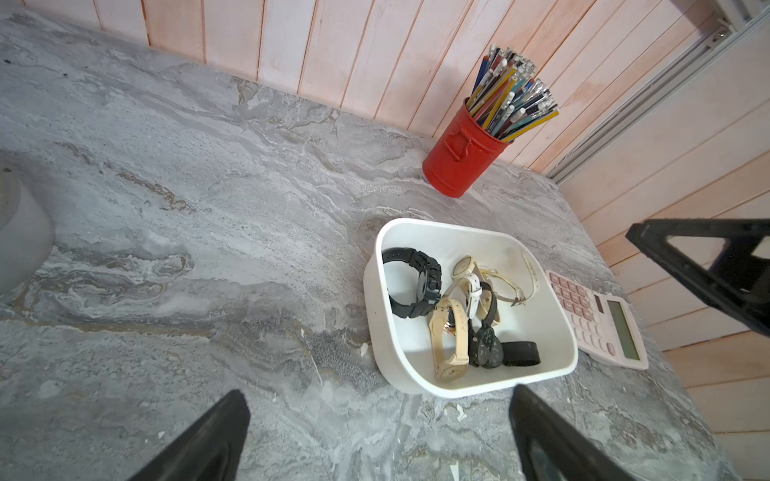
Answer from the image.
[request] What direction should the gripper shift laterally to get farther from the chunky black watch at (429, 284)?
[reply] left
[request] Along the horizontal axis, is the beige watch at (450, 368) to the left of the gripper? Reply YES or NO.
[reply] NO
[request] Does a 16 cm forward stroke of the gripper carry the fingertips past the beige watch at (450, 368)? Reply YES or NO.
[reply] YES
[request] Within the camera frame, is the beige watch at (450, 368) situated up or down from the chunky black watch at (429, 284)?
[reply] down
